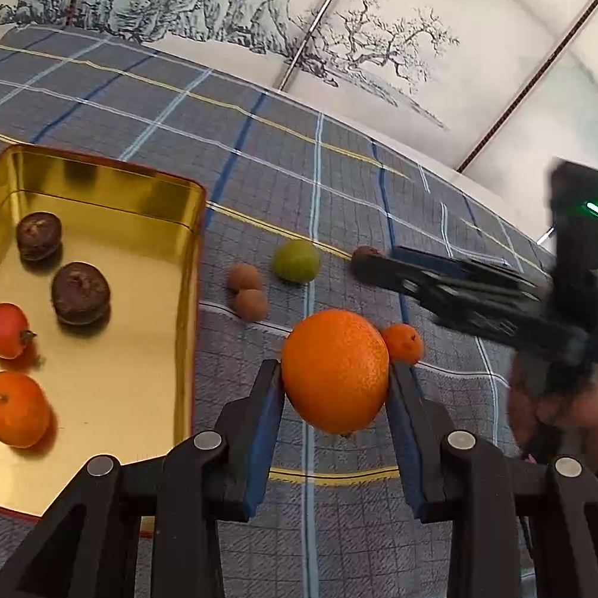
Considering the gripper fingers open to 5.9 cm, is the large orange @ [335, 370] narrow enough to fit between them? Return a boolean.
True
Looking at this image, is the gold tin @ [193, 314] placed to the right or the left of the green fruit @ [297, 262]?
Left
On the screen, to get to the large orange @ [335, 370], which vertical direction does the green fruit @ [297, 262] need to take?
Down
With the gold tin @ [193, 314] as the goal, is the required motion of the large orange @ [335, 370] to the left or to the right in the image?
Left
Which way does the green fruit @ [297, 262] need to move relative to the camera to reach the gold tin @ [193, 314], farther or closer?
Closer
